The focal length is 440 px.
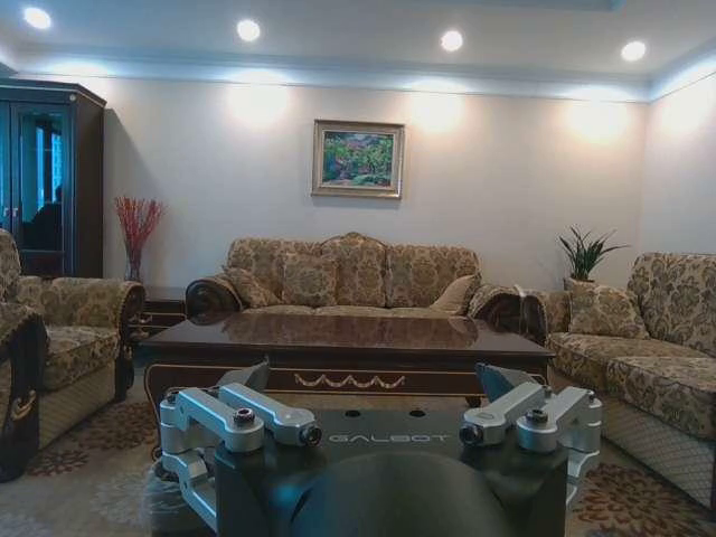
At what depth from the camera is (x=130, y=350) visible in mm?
2498

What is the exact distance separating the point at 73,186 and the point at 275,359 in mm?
2644

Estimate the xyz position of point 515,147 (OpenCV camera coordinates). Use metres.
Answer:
(1.445, -1.109, 3.876)

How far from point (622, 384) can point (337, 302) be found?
2.089 metres

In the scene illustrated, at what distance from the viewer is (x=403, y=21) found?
3.090m

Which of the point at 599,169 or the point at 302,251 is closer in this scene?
the point at 302,251

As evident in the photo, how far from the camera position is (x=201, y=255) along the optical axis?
3.822m

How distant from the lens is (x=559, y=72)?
3797mm

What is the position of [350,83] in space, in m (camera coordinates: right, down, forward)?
(-0.015, -1.639, 3.794)

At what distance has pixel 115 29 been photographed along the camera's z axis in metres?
3.313

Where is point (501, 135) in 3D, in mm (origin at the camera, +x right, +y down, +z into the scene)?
(1322, -1206, 3866)

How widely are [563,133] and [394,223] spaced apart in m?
1.714

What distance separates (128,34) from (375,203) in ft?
7.772

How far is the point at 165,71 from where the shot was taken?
3.722 m

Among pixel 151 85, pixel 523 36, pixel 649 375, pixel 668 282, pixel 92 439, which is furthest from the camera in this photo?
pixel 151 85

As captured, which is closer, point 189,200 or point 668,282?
point 668,282

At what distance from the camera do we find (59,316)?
7.607ft

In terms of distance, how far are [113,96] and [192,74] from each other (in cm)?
70.7

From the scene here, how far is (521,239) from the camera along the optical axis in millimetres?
3923

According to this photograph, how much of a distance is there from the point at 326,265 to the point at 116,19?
237.4 centimetres

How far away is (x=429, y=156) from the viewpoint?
3.854 m

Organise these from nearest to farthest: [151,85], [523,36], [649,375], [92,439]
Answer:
1. [649,375]
2. [92,439]
3. [523,36]
4. [151,85]

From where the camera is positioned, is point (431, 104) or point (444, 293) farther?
point (431, 104)
